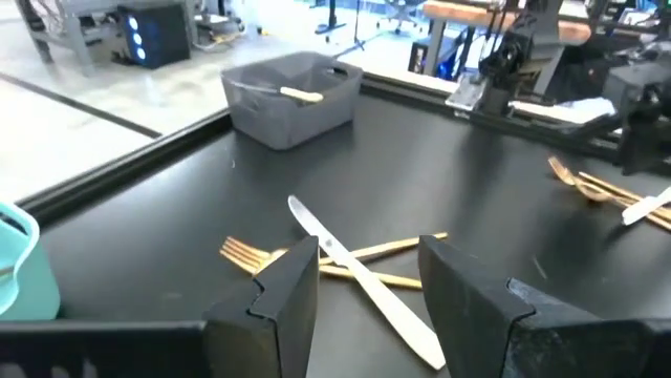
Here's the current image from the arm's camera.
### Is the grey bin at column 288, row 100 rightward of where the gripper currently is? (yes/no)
no

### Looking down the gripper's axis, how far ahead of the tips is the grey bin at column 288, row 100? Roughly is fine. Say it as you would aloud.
thirty-six centimetres

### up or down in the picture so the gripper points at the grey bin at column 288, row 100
up

